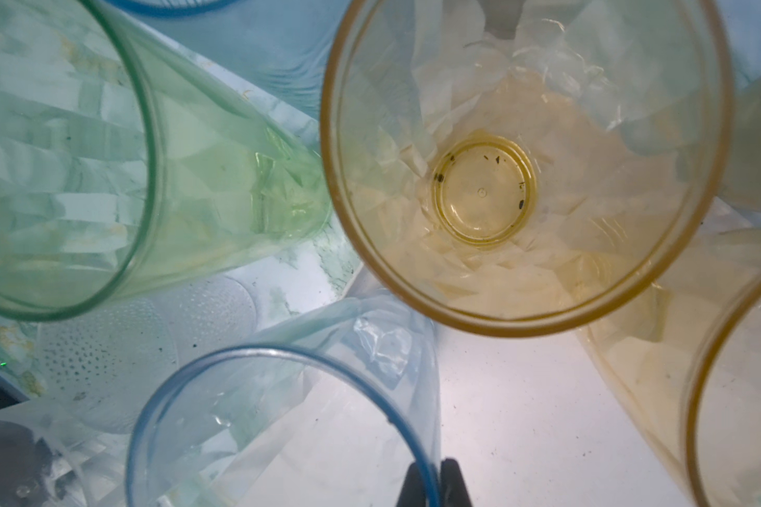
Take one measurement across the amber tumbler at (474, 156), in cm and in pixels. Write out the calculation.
True span ≈ 8.3 cm
Edges: (323, 156), (724, 156)
Span in pixels = 724 - 323 = 401 px
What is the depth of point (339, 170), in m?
0.079
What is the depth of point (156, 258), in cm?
9.3
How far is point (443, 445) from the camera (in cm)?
23.2
